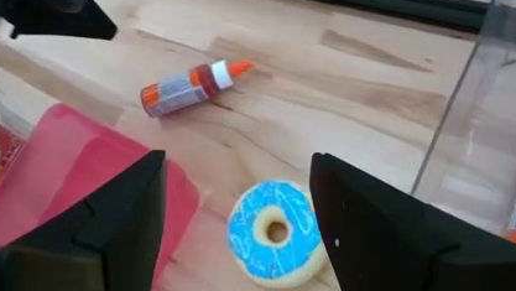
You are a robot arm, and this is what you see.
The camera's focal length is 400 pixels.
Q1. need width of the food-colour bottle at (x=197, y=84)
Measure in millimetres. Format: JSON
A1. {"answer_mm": 34}

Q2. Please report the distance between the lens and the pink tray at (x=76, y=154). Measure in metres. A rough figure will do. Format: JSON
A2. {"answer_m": 0.46}

